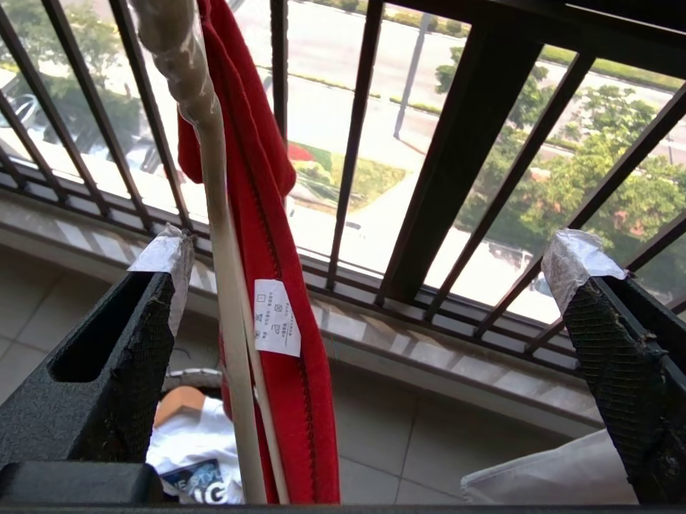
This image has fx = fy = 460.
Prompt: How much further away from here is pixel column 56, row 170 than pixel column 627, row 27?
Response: Pixel column 56, row 170 sits 77.4 centimeters further back.

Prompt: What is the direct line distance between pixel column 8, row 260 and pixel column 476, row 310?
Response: Just about 161.2 centimeters.

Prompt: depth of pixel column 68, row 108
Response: The camera is 104.4 centimeters from pixel column 68, row 108.

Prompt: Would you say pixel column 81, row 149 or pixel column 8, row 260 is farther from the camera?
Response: Pixel column 8, row 260, I'd say.

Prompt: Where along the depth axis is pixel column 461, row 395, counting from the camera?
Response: 129.1 centimeters.

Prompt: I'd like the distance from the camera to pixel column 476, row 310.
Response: About 115.5 centimeters from the camera.

